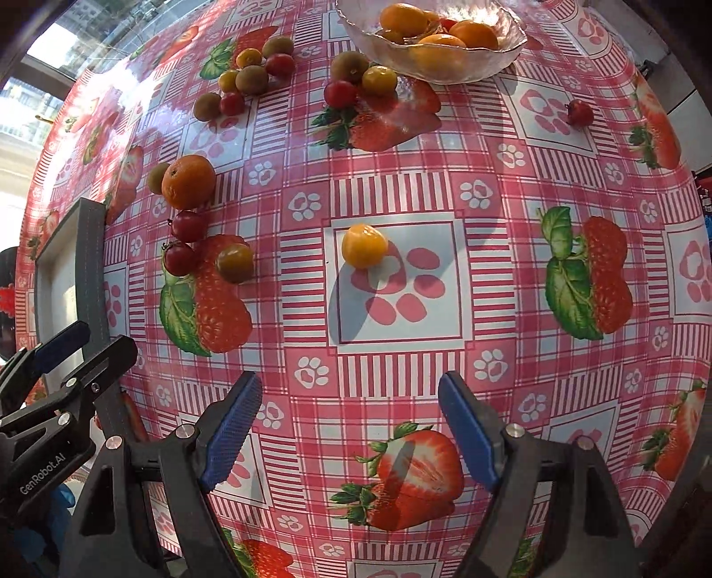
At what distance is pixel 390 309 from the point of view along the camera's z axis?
0.141 m

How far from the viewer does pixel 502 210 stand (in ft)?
0.428

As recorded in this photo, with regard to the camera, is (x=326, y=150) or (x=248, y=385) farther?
(x=326, y=150)

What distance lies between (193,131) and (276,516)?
314 mm

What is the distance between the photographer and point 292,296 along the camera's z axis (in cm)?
15.0

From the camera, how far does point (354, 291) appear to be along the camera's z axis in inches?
5.69

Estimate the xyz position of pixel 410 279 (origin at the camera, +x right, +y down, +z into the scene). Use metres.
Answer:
(0.032, -0.012, 0.140)

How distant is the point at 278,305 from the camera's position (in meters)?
0.152

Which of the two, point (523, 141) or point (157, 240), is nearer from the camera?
point (523, 141)

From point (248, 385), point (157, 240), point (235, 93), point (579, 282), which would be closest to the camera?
point (248, 385)

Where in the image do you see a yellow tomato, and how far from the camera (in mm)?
(365, 246), 126 mm

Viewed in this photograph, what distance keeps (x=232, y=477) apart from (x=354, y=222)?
0.195 m

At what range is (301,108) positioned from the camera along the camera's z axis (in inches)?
5.99

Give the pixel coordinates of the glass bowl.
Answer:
[445, 67]

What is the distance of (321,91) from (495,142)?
4.82 inches

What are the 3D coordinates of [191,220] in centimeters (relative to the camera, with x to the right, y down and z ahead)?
(-10.1, -5.3, 14.8)

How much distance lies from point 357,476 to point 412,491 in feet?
0.120

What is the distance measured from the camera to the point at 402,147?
14.1 centimetres

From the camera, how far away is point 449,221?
0.447 feet
